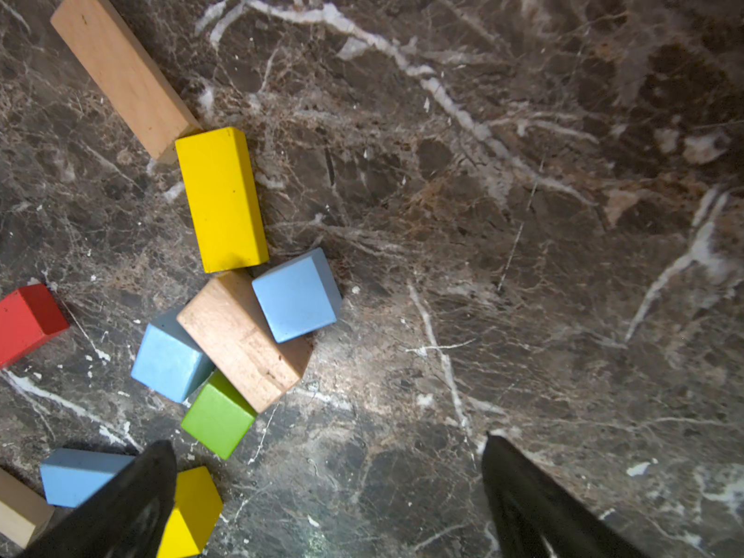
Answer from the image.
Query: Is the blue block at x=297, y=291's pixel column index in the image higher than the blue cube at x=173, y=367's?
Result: yes
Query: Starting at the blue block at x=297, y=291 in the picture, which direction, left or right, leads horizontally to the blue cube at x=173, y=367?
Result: left
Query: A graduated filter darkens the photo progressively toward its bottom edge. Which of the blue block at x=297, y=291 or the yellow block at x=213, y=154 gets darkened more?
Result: the blue block
